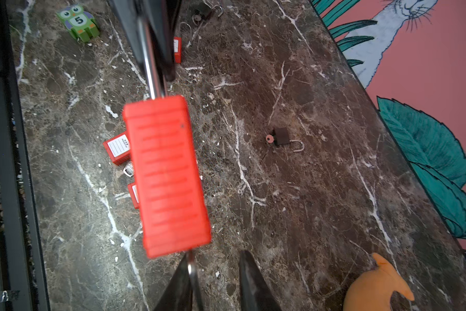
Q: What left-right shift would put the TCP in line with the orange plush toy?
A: Right: 24.3 centimeters.
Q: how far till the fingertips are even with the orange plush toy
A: Around 9.2 centimeters.
